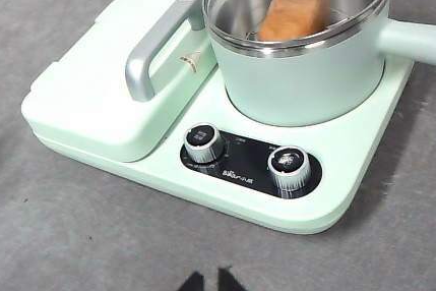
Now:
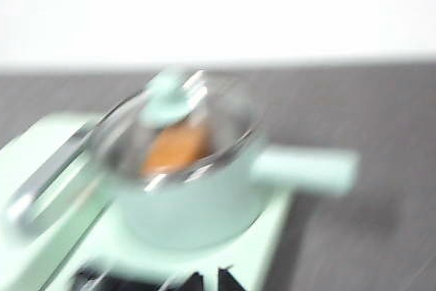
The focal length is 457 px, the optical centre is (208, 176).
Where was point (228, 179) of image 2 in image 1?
[350, 50]
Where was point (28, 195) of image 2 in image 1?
[143, 57]
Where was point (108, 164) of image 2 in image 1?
[220, 25]
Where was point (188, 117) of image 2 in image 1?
out of view
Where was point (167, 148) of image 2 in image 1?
[285, 12]
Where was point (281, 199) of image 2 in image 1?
[400, 75]
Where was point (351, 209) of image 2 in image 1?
out of view
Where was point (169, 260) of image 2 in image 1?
[276, 130]
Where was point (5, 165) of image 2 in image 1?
[114, 23]
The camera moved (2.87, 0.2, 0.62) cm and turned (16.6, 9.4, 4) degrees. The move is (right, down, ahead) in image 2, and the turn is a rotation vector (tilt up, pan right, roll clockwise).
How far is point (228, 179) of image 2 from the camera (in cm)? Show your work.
Same point in image 1: (350, 50)
Lens distortion: small
Without the rotation = (350, 50) rotated by (-16.6, -9.4, -4) degrees = (263, 181)
Shift in x = 263 - 228 = 35 px
Pixels from centre = 263 - 208 = 55 px
Depth = (focal length · move right - pixels from centre · move ahead) / shift = (457 · 2.87 - 55 · 0.62) / 35 = (1311.59 - 34.1) / 35 = 1277.49 / 35 = 36.5 cm
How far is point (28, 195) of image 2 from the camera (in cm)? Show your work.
Same point in image 1: (143, 57)
Lens distortion: small
Without the rotation = (143, 57) rotated by (-16.6, -9.4, -4) degrees = (63, 198)
Shift in x = 63 - 28 = 35 px
Pixels from centre = 63 - 208 = -145 px
Depth = (focal length · move right - pixels from centre · move ahead) / shift = (457 · 2.87 - (-145) · 0.62) / 35 = (1311.59 - (-89.9)) / 35 = 1401.49 / 35 = 40.0 cm
